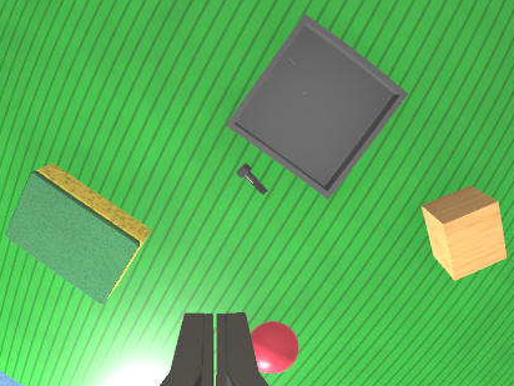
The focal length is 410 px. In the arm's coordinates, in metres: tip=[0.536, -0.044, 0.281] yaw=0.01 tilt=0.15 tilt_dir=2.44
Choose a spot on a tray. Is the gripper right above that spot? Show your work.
Tray: at (317, 106)
Where the gripper would land: (247, 188)
Gap right in the image ≈ 0.050 m
Gap up in the image ≈ 0.062 m
Image right, in the arm's axes = (cos(yaw), sin(yaw)) = (cos(0.01), sin(0.01)) = (1.000, 0.010)
Image up, in the arm's axes = (-sin(yaw), cos(yaw)) = (-0.010, 1.000)
Move = gap right · image right + gap up · image up = 0.050 · (1.000, 0.010) + 0.062 · (-0.010, 1.000) = (0.049, 0.062) m
New position = tip + move = (0.536, -0.044) + (0.049, 0.062) = (0.585, 0.018) m
Length of the move = √(0.049² + 0.062²) = 0.079 m
Lined up (within 0.02 m)? 0.079 ≥ 0.02, so no
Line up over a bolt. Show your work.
Bolt: at (251, 178)
Where the gripper would land: (247, 188)
Gap right in the image ≈ 0.003 m
Gap up in the image ≈ 0.010 m
Image right, in the arm's axes = (cos(yaw), sin(yaw)) = (cos(0.01), sin(0.01)) = (1.000, 0.010)
Image up, in the arm's axes = (-sin(yaw), cos(yaw)) = (-0.010, 1.000)
Move = gap right · image right + gap up · image up = 0.003 · (1.000, 0.010) + 0.010 · (-0.010, 1.000) = (0.003, 0.010) m
New position = tip + move = (0.536, -0.044) + (0.003, 0.010) = (0.539, -0.034) m
Length of the move = √(0.003² + 0.010²) = 0.010 m
Lined up to begin with (within 0.02 m)? 0.010 < 0.02, so yes
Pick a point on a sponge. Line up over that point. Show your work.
Sponge: at (75, 231)
Where the gripper would land: (247, 188)
Gap right in the image ≈ -0.124 m
Gap up in the image ≈ -0.026 m
Image right, in the arm's axes = (cos(yaw), sin(yaw)) = (cos(0.01), sin(0.01)) = (1.000, 0.010)
Image up, in the arm's axes = (-sin(yaw), cos(yaw)) = (-0.010, 1.000)
Move = gap right · image right + gap up · image up = -0.124 · (1.000, 0.010) + (-0.026) · (-0.010, 1.000) = (-0.124, -0.027) m
New position = tip + move = (0.536, -0.044) + (-0.124, -0.027) = (0.412, -0.071) m
Length of the move = √((-0.124)² + (-0.027)²) = 0.127 m
Lined up to begin with (within 0.02 m)? 0.127 ≥ 0.02, so no
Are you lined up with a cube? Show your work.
Cube: at (464, 231)
Where the gripper would land: (247, 188)
Gap right in the image ≈ 0.153 m
Gap up in the image ≈ -0.013 m
Image right, in the arm's axes = (cos(yaw), sin(yaw)) = (cos(0.01), sin(0.01)) = (1.000, 0.010)
Image up, in the arm's axes = (-sin(yaw), cos(yaw)) = (-0.010, 1.000)
Move = gap right · image right + gap up · image up = 0.153 · (1.000, 0.010) + (-0.013) · (-0.010, 1.000) = (0.153, -0.011) m
New position = tip + move = (0.536, -0.044) + (0.153, -0.011) = (0.689, -0.055) m
Length of the move = √(0.153² + (-0.011)²) = 0.153 m
Lined up (within 0.02 m)? 0.153 ≥ 0.02, so no
